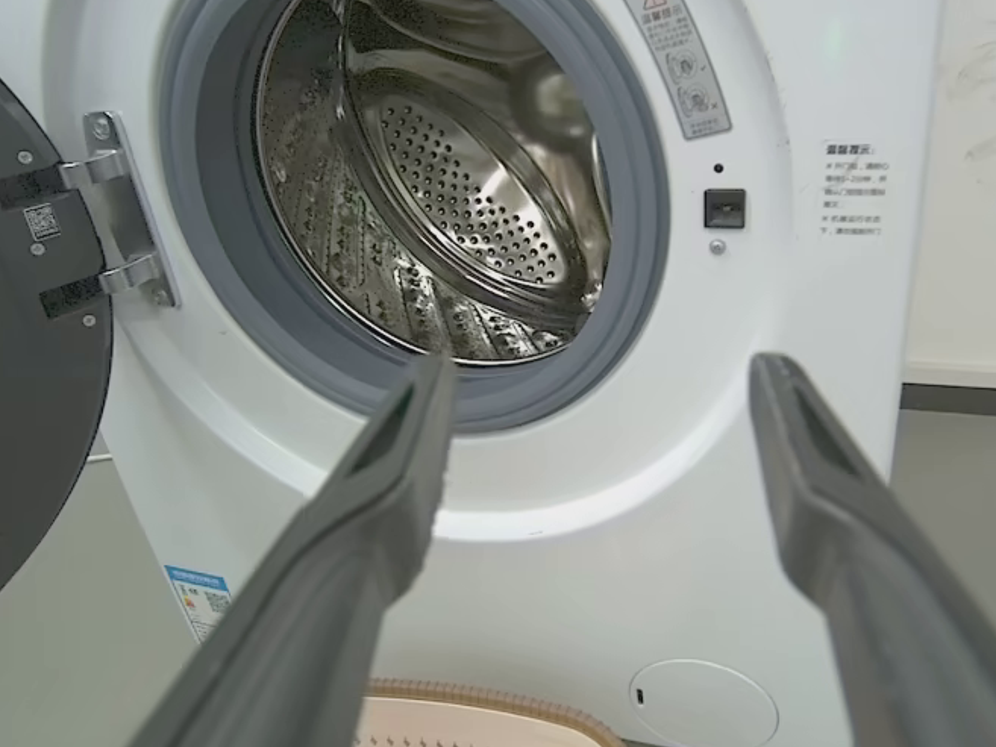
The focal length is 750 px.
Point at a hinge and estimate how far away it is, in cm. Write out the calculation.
Position in the image: (99, 176)
Edge pixels: (83, 126), (136, 290)
Size in pixels = sqrt((136 - 83)^2 + (290 - 126)^2) = 172 px
Physical size ≈ 11.6 cm
Distance = focal length * physical size / size in pixels = 750 * 11.6 / 172 = 50.6 cm
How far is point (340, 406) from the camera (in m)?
0.558
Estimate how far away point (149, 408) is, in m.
0.589
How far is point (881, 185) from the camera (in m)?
0.363
